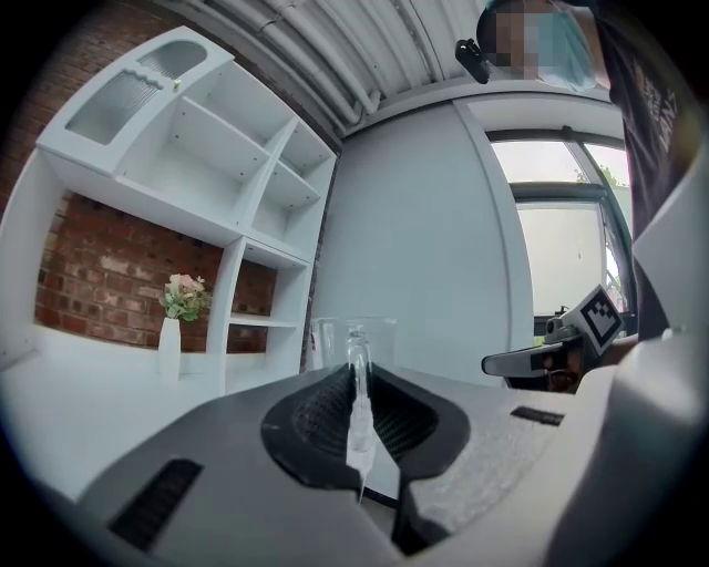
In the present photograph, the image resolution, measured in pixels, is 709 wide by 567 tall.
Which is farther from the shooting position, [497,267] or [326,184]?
[326,184]

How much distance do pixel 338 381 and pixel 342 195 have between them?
1.322m

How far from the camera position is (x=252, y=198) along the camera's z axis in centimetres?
45.5

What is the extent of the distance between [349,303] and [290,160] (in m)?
0.917

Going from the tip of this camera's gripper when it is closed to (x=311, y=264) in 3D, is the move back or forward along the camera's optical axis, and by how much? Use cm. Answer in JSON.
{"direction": "forward", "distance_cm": 57.0}

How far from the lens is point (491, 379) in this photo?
0.501m

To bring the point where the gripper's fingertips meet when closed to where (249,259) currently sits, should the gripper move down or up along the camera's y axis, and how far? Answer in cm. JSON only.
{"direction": "up", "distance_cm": 15.1}

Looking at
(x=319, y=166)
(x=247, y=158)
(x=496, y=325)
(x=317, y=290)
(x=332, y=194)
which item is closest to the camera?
(x=247, y=158)

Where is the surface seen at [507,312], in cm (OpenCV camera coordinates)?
(60.5, 12.1, 52.8)

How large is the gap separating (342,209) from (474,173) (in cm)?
86.9

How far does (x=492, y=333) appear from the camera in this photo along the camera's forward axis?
0.544 m

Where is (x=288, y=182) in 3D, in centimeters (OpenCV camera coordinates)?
(-29.2, -43.4, 62.8)

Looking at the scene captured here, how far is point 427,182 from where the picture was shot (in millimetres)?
843

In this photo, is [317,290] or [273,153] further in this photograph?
[317,290]

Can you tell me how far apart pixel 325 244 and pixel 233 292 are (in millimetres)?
810

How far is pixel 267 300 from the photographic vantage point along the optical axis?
0.816 meters

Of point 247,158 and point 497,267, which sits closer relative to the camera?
point 247,158

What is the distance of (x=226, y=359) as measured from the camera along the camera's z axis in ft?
1.818

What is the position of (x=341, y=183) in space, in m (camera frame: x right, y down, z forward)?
(-0.119, -0.809, 1.239)

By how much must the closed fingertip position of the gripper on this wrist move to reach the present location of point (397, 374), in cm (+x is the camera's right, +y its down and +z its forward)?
(1.5, -0.2, -2.4)

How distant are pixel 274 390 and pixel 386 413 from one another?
63 mm

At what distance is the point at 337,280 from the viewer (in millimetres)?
1020

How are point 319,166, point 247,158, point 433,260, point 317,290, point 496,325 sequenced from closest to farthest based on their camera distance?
point 247,158
point 496,325
point 433,260
point 319,166
point 317,290

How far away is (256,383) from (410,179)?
4.247 ft

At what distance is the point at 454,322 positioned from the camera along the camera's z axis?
634mm

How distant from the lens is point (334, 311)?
3.215 ft

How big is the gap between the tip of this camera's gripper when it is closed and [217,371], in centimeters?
52.8
